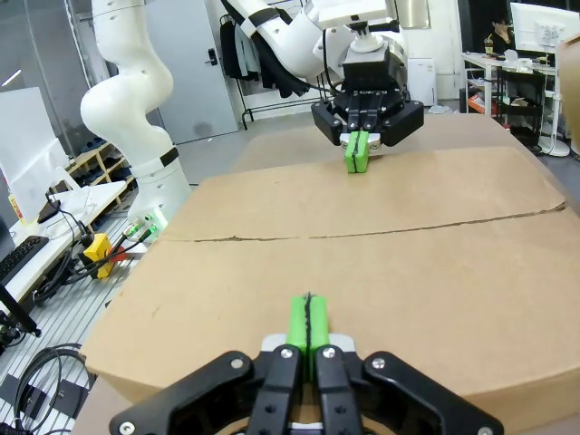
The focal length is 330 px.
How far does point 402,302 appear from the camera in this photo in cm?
16.1

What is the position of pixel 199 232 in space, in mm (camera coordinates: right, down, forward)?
(-75, 6, 262)

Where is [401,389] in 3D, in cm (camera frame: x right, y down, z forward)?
(3.2, 4.7, 8.1)

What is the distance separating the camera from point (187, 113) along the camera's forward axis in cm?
370.7

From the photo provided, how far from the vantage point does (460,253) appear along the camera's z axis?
0.591ft

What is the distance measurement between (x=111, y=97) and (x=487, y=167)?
1.939 feet

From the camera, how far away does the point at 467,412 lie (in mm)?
66

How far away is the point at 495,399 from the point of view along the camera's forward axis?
0.360 feet

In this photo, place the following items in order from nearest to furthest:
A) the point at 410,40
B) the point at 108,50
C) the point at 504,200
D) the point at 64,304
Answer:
the point at 504,200 → the point at 108,50 → the point at 64,304 → the point at 410,40

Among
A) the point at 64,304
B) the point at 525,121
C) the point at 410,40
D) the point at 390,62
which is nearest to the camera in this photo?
the point at 390,62

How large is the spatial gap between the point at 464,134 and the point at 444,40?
351.7 centimetres

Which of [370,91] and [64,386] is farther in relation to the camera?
[64,386]

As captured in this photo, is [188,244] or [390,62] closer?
[188,244]

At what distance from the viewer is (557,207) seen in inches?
7.43

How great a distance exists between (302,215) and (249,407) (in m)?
0.173

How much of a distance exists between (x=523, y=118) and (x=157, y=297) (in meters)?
3.017

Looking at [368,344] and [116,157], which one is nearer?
[368,344]

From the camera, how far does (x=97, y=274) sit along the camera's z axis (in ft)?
2.164

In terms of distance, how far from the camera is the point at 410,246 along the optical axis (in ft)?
0.643

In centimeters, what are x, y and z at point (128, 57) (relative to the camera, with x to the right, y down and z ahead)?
(-32.5, -33.6, 52.9)

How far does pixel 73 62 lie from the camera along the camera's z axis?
8.581 feet

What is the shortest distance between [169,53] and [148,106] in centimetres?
339.7

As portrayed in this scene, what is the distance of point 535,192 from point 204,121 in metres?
3.984
